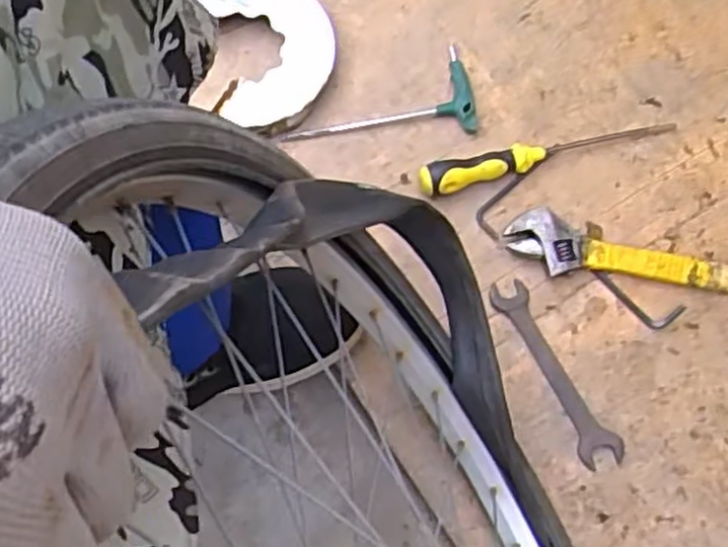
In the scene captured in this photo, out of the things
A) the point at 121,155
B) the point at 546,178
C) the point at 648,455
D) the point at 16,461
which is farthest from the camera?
the point at 546,178

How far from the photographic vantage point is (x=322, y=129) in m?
0.716

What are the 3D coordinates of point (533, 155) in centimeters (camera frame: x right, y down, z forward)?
(15.6, -10.9, 69.6)

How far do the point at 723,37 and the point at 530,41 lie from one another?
0.192 meters

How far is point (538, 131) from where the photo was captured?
2.369 ft

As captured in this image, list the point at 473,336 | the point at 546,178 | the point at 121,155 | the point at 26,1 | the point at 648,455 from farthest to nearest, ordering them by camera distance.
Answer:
the point at 546,178, the point at 648,455, the point at 473,336, the point at 26,1, the point at 121,155

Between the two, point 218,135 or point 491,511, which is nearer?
point 218,135

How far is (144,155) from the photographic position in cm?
29.6

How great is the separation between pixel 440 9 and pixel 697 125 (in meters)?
0.277

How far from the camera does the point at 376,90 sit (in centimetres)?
74.0

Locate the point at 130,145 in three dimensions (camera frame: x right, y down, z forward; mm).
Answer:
(-88, -48, 285)

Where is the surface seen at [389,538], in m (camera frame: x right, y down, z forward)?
(0.021, 0.225, 0.640)

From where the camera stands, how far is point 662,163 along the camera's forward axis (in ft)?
2.349

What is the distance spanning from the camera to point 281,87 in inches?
27.86

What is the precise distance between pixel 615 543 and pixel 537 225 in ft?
0.901

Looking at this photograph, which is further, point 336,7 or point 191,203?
point 336,7

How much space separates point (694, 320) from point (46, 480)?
2.131 feet

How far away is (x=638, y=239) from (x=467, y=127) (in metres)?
0.189

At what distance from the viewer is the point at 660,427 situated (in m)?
0.642

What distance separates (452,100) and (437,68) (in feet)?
0.128

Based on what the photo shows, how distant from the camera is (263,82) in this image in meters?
0.709

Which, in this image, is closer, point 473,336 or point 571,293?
point 473,336

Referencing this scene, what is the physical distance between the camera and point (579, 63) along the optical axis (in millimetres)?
748
